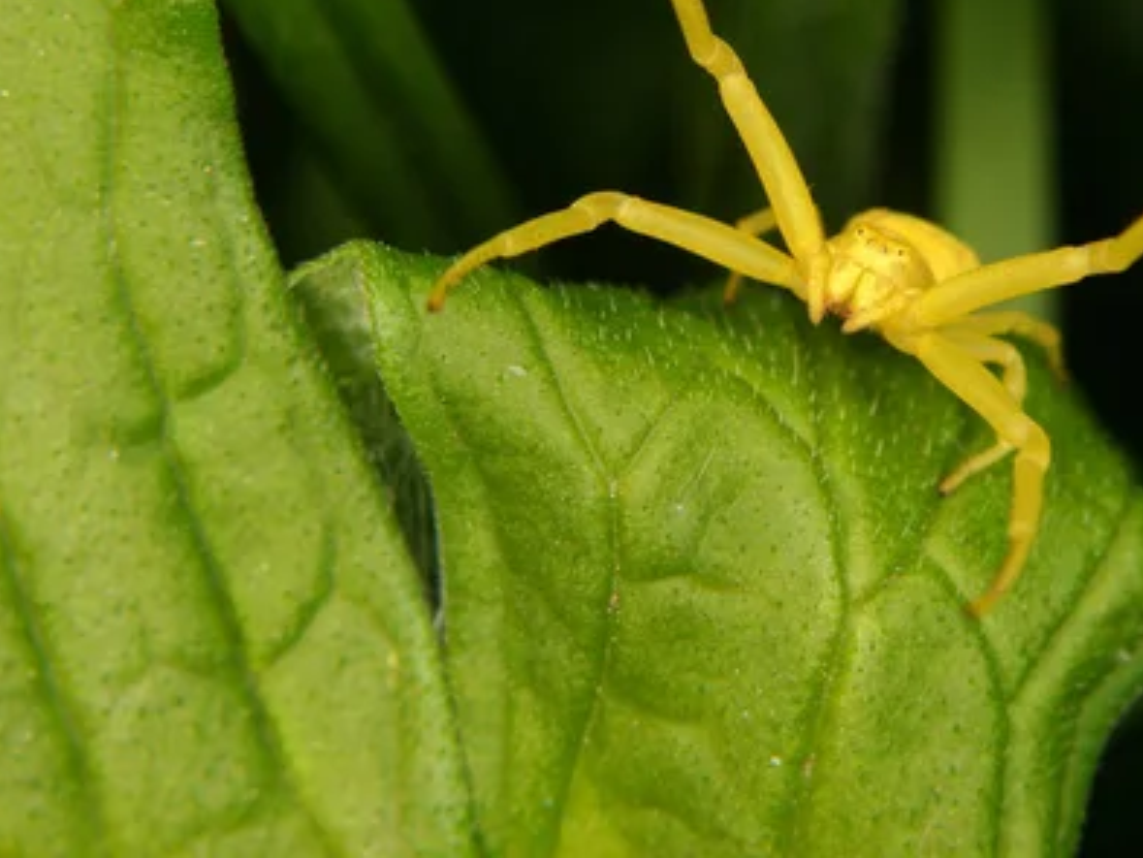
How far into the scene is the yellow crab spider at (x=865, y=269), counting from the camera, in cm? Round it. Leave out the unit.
7
